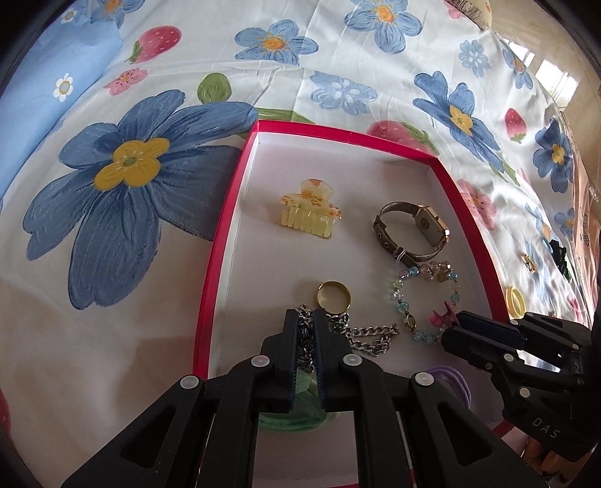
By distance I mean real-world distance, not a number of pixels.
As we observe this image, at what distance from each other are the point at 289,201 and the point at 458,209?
0.174 metres

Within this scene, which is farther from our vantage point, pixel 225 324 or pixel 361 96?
pixel 361 96

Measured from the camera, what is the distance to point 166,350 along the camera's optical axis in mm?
108

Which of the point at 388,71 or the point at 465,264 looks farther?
the point at 388,71

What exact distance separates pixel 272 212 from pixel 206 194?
2.15 inches

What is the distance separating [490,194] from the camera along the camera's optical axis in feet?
0.862

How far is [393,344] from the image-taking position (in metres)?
0.138

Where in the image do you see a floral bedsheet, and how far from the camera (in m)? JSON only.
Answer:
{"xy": [112, 188], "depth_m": 0.149}

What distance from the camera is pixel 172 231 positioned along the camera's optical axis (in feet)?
0.472

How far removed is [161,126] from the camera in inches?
7.57

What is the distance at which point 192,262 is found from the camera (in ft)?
0.448

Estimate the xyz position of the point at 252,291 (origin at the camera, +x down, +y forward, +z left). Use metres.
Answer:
(0.022, 0.141, 0.032)

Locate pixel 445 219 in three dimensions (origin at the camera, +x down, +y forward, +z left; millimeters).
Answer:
(-38, 206, -145)

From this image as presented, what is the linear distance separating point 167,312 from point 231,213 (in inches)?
2.99

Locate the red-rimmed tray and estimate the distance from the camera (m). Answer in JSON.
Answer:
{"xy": [221, 240], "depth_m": 0.132}

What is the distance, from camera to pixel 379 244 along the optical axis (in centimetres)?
17.7

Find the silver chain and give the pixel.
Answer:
(369, 336)

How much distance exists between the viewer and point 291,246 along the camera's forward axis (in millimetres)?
163

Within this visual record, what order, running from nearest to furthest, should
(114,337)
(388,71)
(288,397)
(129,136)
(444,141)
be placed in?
(288,397) → (114,337) → (129,136) → (444,141) → (388,71)

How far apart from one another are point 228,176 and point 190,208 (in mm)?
43
